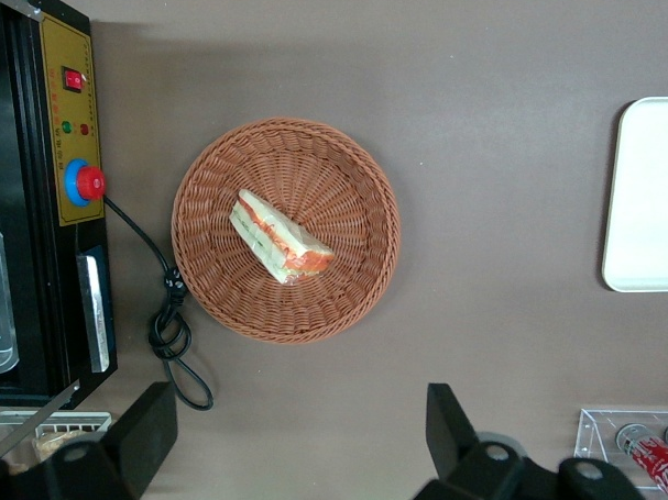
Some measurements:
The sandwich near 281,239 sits 493 millimeters from the camera.
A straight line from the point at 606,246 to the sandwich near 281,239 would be 456 millimeters long.
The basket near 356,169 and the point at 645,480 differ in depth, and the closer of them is the basket near 356,169.
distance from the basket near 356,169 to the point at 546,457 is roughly 542 millimeters
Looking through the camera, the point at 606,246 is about 595 millimeters away.
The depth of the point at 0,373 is 513 millimeters.
